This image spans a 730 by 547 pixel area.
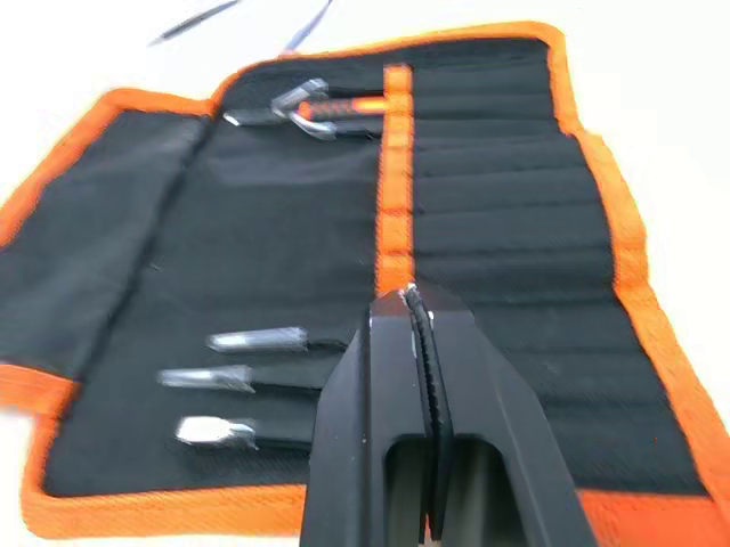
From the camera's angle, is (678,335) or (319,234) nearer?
(678,335)

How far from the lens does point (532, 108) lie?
17.9cm

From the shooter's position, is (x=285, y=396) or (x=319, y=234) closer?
(x=285, y=396)

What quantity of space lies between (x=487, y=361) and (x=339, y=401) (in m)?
0.023

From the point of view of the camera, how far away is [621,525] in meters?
0.087

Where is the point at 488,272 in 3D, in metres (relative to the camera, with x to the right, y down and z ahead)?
(0.035, 0.001, 0.127)

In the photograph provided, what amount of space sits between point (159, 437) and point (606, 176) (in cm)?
15.3

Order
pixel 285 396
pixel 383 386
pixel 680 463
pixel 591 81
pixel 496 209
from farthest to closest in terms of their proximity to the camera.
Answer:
pixel 591 81 > pixel 496 209 > pixel 285 396 > pixel 680 463 > pixel 383 386

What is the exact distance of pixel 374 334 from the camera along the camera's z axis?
72mm

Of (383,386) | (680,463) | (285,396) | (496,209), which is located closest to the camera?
(383,386)

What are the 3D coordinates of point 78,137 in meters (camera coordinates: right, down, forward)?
(-0.126, -0.058, 0.195)

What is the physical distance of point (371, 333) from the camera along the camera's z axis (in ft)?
0.236

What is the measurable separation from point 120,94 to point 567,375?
0.222m

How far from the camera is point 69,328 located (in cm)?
13.4

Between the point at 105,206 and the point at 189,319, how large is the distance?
0.070 metres

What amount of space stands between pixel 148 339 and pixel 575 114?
172 millimetres

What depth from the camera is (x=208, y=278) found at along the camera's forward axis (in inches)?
5.67

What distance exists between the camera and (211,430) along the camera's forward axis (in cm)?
10.9

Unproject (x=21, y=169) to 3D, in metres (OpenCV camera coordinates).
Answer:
(-0.151, -0.044, 0.194)

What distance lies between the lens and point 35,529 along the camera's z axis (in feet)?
0.326

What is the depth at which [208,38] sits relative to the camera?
10.58 inches

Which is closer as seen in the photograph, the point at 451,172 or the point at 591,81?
the point at 451,172

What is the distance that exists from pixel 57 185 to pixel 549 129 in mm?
197
